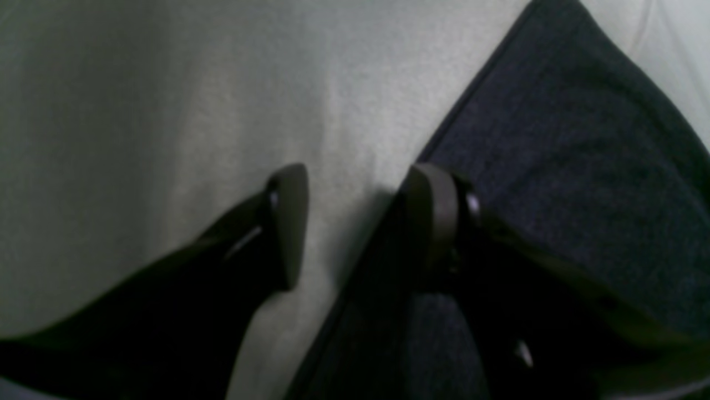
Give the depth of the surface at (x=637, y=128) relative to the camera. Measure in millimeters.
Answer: 157 mm
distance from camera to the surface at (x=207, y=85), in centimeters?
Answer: 11.3 cm
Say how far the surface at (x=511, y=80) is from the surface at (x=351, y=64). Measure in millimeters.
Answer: 80 mm
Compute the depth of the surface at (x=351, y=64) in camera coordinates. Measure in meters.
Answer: 0.127 m
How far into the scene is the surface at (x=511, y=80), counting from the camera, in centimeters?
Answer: 14.6 cm
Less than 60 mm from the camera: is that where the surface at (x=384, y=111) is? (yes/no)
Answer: no
